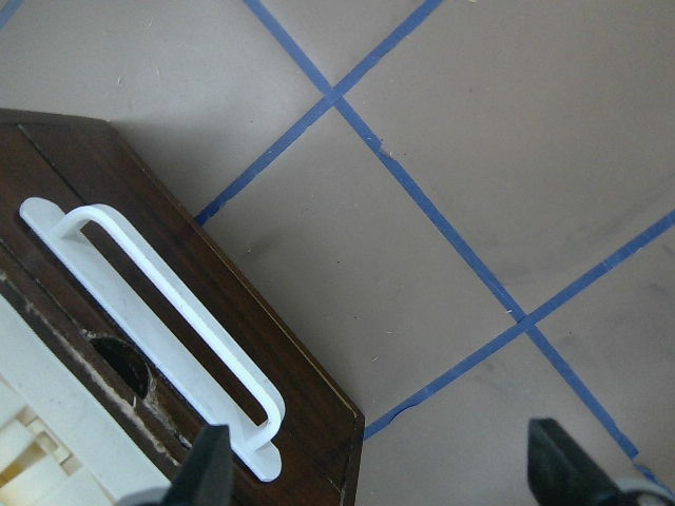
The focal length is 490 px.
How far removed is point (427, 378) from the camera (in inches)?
16.79

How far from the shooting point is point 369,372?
16.99 inches

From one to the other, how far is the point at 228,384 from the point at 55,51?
12.56 inches

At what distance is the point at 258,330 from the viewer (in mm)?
384

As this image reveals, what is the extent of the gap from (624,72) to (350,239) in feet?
0.788

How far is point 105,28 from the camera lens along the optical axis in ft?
1.311

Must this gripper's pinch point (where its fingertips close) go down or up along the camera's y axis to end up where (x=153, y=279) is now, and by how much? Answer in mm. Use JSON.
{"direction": "up", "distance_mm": 44}

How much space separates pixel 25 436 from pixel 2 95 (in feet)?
1.148

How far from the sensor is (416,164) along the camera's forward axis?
39.1 cm

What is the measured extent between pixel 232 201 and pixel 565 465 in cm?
34.3

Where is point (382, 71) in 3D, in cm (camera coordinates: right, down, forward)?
(3.4, -14.3, 38.0)

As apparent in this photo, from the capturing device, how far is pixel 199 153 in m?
0.411

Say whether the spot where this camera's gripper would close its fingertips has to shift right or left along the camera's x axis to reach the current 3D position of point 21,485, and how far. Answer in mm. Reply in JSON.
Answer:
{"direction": "left", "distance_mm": 133}

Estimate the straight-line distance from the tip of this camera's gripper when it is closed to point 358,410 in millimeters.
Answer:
285

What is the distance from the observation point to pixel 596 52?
0.358 m

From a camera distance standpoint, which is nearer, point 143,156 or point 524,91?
point 524,91

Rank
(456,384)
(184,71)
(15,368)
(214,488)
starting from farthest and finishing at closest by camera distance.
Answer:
(456,384) > (184,71) > (15,368) > (214,488)

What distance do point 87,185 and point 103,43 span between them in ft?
0.503

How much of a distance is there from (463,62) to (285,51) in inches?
5.44

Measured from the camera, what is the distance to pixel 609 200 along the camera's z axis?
14.89 inches

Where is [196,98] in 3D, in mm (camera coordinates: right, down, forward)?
(-117, -128, 402)

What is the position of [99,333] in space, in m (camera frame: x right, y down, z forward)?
(-0.121, 0.040, 0.247)

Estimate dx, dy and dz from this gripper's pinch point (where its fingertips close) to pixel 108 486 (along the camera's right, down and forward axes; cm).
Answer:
(-11.1, 4.1, 4.8)

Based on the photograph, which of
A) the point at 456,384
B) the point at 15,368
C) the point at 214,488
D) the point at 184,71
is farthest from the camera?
the point at 456,384

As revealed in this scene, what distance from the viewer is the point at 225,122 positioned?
40.3 centimetres

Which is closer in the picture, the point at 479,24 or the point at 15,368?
the point at 15,368
